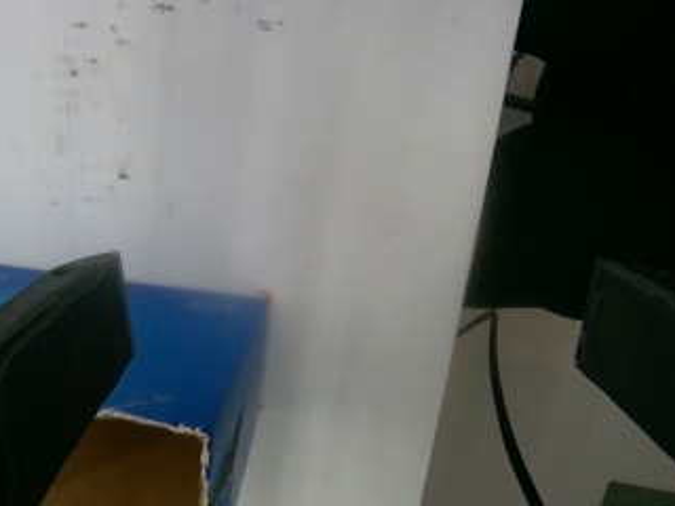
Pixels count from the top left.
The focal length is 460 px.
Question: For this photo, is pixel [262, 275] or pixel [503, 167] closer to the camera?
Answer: pixel [262, 275]

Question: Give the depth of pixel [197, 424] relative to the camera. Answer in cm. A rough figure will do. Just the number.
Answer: 19

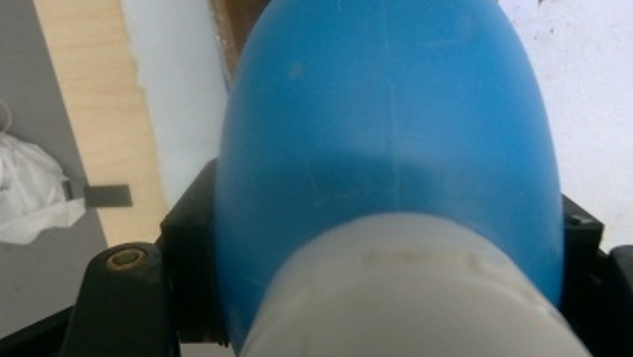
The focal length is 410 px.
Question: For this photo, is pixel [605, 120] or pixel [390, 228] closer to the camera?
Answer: pixel [390, 228]

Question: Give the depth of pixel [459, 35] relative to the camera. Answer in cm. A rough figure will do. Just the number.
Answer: 8

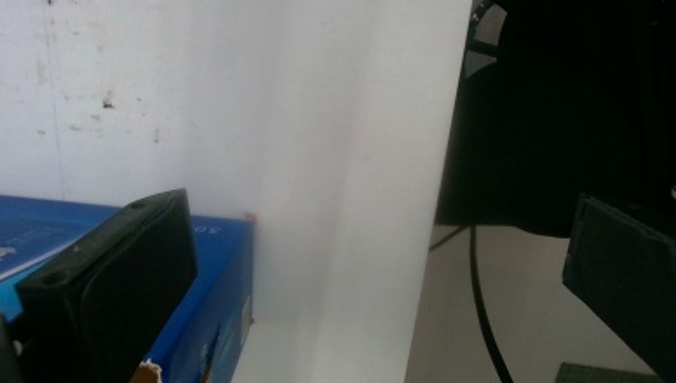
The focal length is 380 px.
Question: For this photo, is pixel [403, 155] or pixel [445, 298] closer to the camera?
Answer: pixel [403, 155]

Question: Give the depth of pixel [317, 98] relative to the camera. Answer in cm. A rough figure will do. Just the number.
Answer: 28

